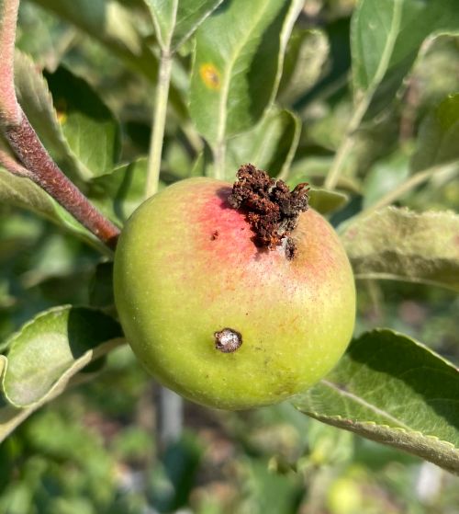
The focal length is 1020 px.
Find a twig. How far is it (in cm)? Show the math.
Position in the image: (57, 181)
Endpoints: (8, 127), (115, 245)
Span in the image = √((115 - 8)² + (245 - 127)²) = 159 px
True span ≈ 3.3 cm
Depth = focal length · true span / span in the image = 1020 · 3.3 / 159 = 21.2 cm
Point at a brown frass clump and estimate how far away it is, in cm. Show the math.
Position in the image: (269, 207)
Endpoints: (240, 166), (296, 249)
Span in the image = √((296 - 240)² + (249 - 166)²) = 100 px
True span ≈ 1.9 cm
Depth = focal length · true span / span in the image = 1020 · 1.9 / 100 = 19.4 cm
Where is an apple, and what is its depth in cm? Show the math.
Position in the image: (231, 297)
Endpoints: (119, 244), (343, 350)
Span in the image = √((343 - 119)² + (350 - 244)²) = 248 px
True span ≈ 4.8 cm
Depth = focal length · true span / span in the image = 1020 · 4.8 / 248 = 19.7 cm
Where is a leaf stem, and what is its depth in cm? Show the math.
Position in the image: (158, 124)
Endpoints: (149, 196), (165, 51)
Span in the image = √((165 - 149)² + (196 - 51)²) = 146 px
True span ≈ 3.3 cm
Depth = focal length · true span / span in the image = 1020 · 3.3 / 146 = 23.1 cm
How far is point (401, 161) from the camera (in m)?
0.338
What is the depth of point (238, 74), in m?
0.251
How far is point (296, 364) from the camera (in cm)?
19.8
